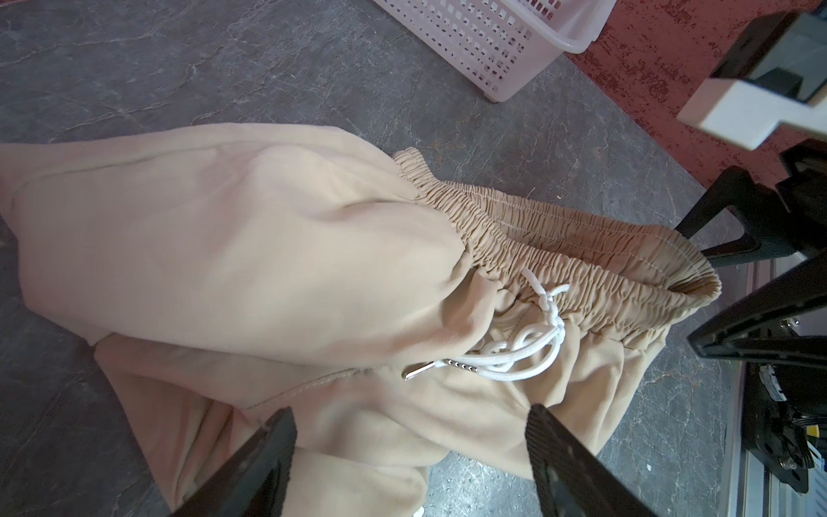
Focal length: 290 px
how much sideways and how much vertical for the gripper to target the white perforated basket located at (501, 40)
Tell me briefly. Adjust 9.9 centimeters to the right and 14.1 centimeters up.
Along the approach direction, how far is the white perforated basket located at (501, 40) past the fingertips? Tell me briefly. Approximately 30.3 centimeters.
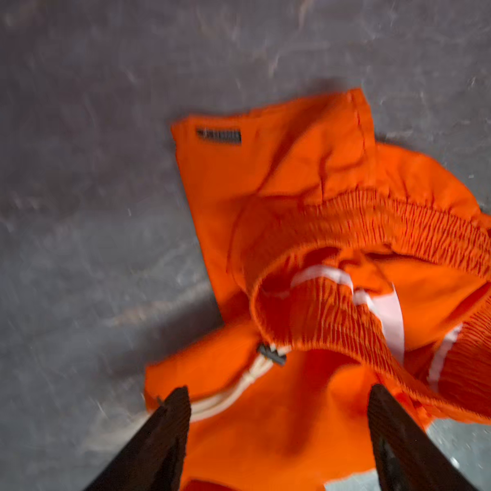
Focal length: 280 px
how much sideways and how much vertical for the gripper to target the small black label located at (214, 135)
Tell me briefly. Adjust 5.4 centimeters to the left and 5.8 centimeters up.
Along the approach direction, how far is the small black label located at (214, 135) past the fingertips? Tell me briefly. Approximately 20.2 centimeters.
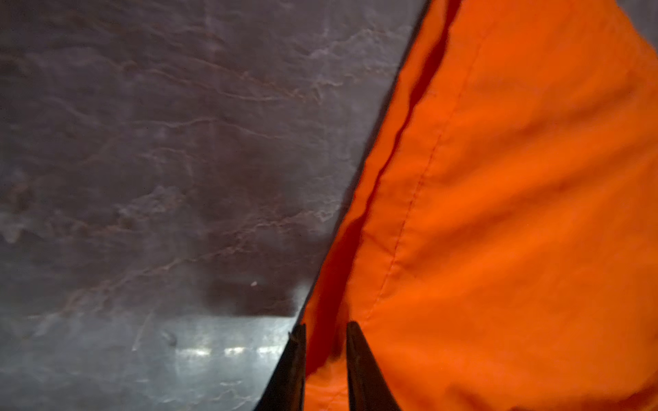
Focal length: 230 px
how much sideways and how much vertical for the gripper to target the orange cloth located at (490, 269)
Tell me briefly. Adjust 8.1 centimeters to the right and 1.1 centimeters up.
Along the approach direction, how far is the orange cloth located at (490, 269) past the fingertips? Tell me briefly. Approximately 2.5 centimeters.
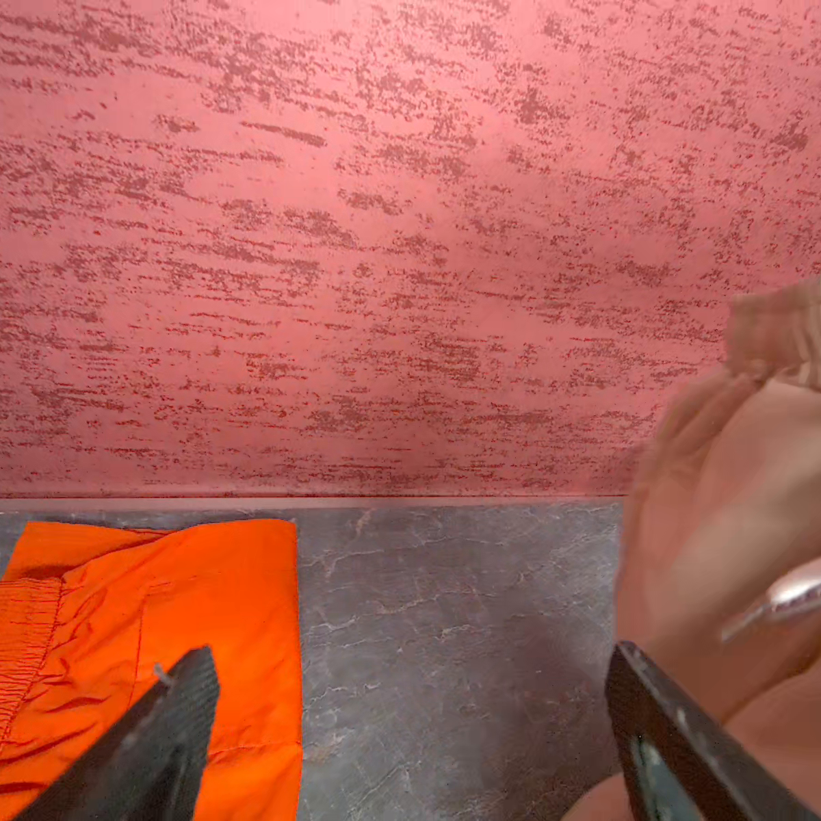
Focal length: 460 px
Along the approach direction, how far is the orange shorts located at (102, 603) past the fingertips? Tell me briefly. Approximately 23.3 centimeters.
